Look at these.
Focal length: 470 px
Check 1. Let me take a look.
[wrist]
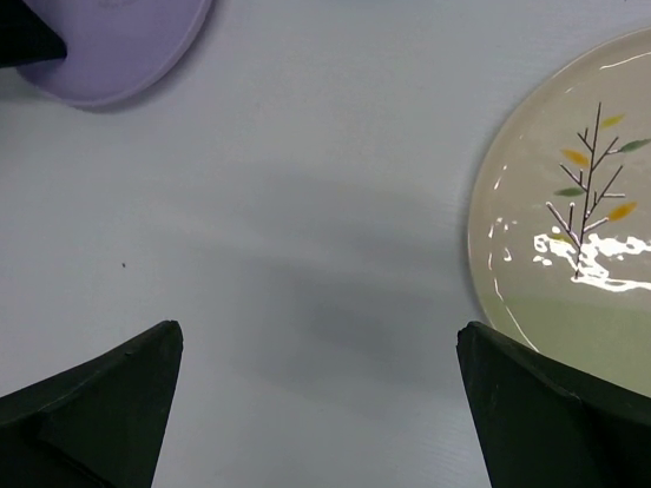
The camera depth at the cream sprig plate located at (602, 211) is 0.25 m.
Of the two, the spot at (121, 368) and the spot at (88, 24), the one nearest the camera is the spot at (121, 368).
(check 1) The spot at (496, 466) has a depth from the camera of 0.11 m.
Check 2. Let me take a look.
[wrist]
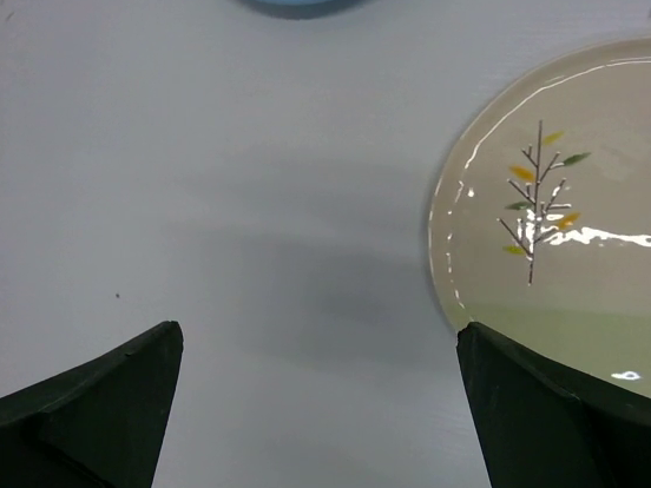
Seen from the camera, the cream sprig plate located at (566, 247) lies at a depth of 0.26 m.
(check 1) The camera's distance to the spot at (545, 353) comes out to 0.25 m.
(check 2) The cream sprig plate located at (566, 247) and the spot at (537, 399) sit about 0.20 m from each other.
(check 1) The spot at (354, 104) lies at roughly 0.30 m from the camera.
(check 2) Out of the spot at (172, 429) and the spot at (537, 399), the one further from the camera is the spot at (172, 429).
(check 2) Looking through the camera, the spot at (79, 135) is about 0.38 m away.
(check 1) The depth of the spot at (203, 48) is 0.33 m.
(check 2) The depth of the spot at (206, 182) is 0.34 m.
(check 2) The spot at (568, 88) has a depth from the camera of 0.26 m.
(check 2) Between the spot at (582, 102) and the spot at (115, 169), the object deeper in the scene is the spot at (115, 169).
